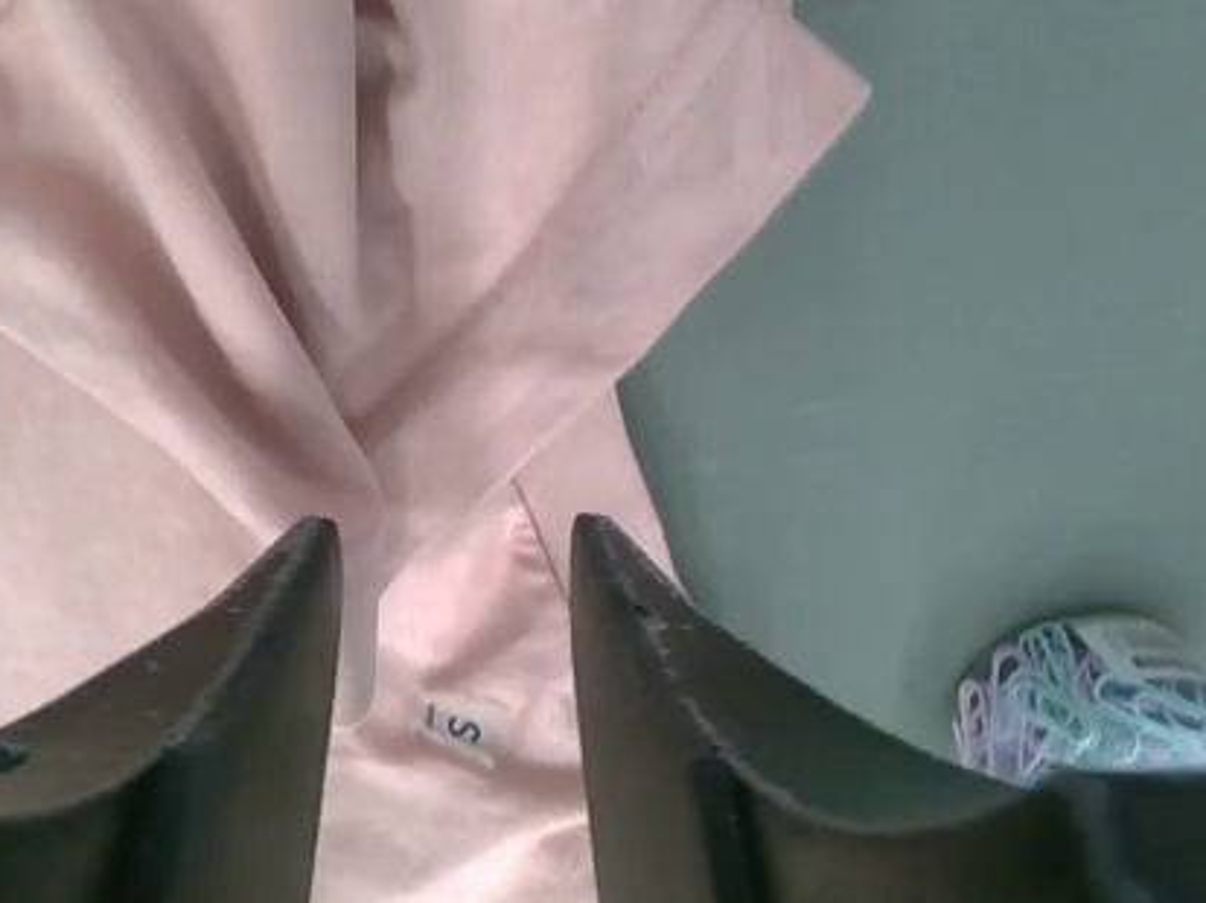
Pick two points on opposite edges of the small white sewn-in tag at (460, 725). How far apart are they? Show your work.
True size ≈ 1.8 cm
Endpoints: (420, 712), (502, 740)
Size in pixels = √((502 − 420)² + (740 − 712)²) = 87 px
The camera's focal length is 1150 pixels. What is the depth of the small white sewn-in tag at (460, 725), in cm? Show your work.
Depth = focal length × true size / size in pixels = 1150 × 1.8 / 87 = 23.8 cm
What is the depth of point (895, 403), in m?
0.220
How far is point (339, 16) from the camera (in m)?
0.155
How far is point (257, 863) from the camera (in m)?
0.089
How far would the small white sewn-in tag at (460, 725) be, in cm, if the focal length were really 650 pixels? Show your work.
Depth = focal length × true size / size in pixels = 650 × 1.8 / 87 = 13.4 cm
